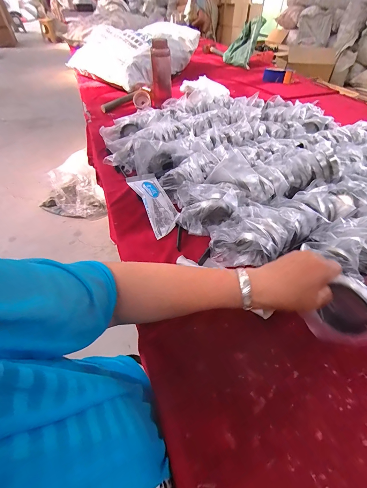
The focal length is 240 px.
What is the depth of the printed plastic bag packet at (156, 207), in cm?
55.4
